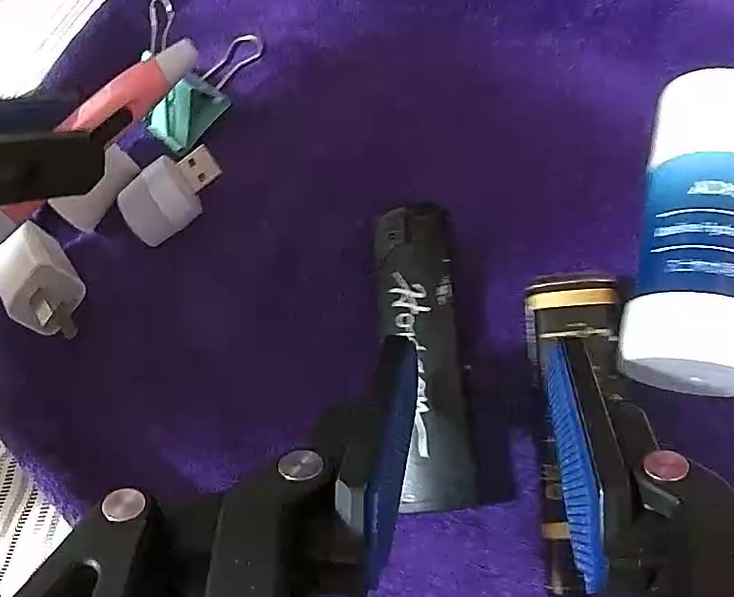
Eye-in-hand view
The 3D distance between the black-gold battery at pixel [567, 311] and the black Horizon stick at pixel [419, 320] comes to 4 cm.
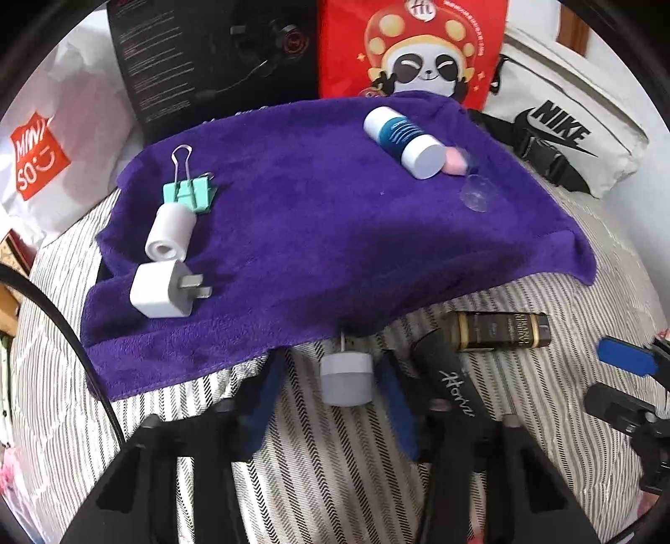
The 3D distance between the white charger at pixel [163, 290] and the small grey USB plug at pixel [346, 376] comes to 10 cm.
